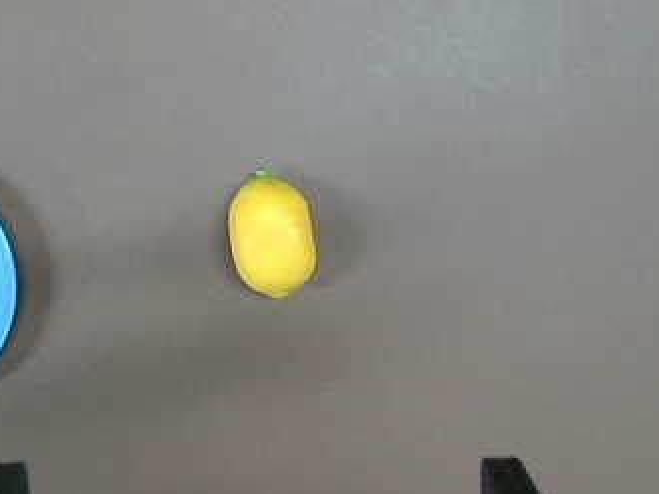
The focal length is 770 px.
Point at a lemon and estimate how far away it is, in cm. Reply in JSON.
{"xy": [270, 237], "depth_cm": 52.4}
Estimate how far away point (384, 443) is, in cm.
59.8
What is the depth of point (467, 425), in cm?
59.4
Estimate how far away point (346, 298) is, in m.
0.590
